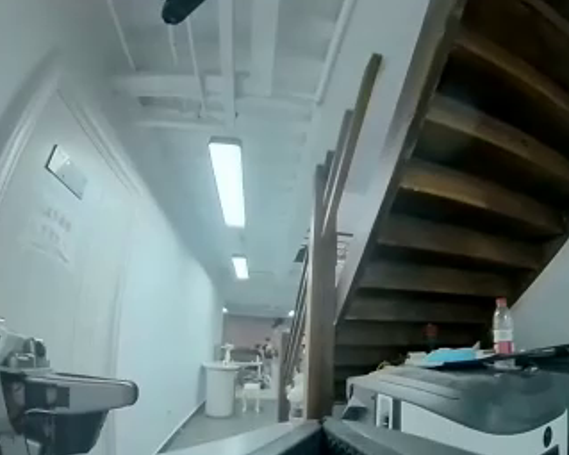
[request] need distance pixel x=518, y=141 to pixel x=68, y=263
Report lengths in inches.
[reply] 81.4 inches.
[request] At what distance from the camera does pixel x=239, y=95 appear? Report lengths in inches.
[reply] 54.8 inches.
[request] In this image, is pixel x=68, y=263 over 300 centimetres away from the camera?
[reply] No.
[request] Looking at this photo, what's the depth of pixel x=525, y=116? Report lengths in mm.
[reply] 899 millimetres.
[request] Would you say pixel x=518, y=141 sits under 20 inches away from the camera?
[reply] No.
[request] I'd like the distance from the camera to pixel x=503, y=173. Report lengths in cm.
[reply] 103.5 centimetres.
